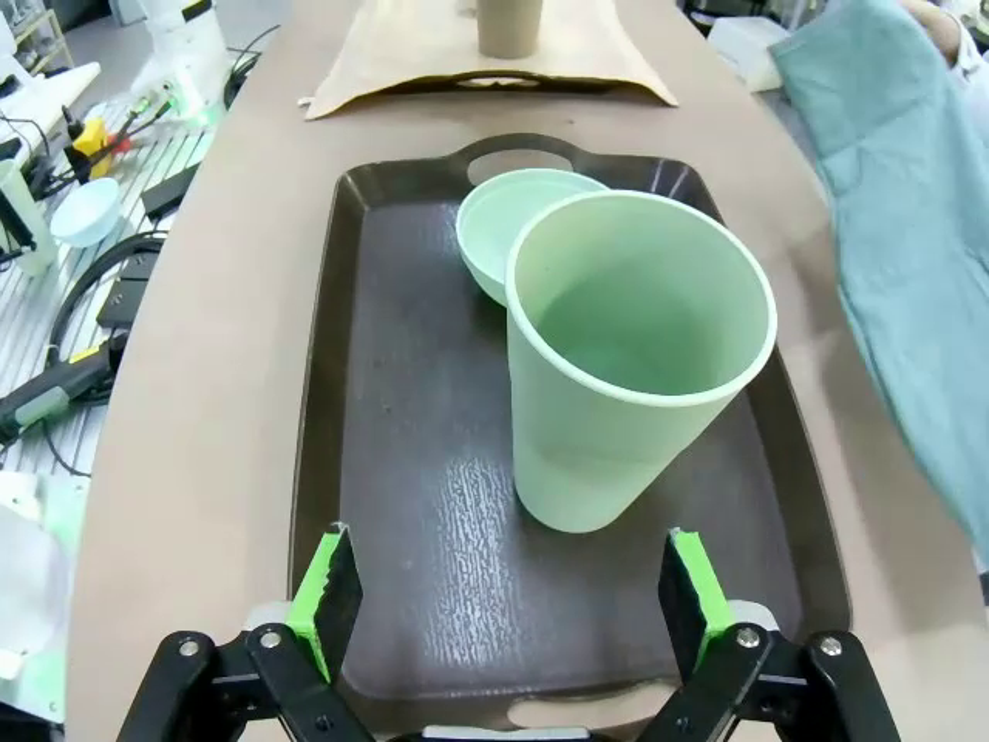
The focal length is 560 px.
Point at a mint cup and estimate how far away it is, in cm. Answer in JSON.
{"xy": [643, 308], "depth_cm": 22.7}
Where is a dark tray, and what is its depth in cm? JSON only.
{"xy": [489, 609], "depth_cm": 26.4}
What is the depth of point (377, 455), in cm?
30.7
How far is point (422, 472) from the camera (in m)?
0.303
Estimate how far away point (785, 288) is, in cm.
38.3
